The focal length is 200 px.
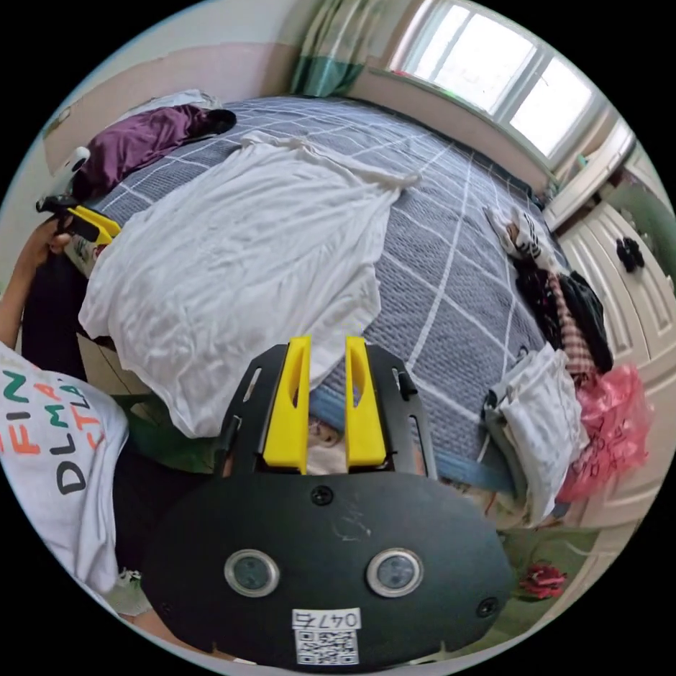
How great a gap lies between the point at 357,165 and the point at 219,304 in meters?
0.537

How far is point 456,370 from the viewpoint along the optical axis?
283 mm

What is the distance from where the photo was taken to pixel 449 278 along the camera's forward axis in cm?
35.1

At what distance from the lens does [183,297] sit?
0.738 feet

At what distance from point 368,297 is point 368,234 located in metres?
0.143

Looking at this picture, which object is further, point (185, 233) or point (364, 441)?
point (185, 233)

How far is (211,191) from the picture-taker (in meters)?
0.297

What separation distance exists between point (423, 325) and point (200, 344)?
31.8 centimetres

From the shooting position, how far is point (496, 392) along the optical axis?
0.261 m

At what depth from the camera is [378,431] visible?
6.7 cm

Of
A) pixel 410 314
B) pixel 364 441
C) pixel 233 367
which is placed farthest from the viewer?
pixel 410 314

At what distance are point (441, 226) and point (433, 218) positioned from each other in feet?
0.104

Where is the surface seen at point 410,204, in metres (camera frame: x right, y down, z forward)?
(0.184, -0.336, 0.426)

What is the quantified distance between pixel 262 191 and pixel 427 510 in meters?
0.477

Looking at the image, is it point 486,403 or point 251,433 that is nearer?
point 251,433

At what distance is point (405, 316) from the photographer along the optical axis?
0.971ft

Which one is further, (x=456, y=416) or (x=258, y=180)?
(x=258, y=180)

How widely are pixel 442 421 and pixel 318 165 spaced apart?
24.05 inches

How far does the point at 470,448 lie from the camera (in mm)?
242

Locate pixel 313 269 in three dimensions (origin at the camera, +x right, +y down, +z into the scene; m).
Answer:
(-0.036, -0.101, 0.287)

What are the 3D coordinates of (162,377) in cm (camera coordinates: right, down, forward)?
(-23.0, 5.1, 20.1)

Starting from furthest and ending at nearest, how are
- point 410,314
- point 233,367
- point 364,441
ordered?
1. point 410,314
2. point 233,367
3. point 364,441

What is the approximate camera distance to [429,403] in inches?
10.03
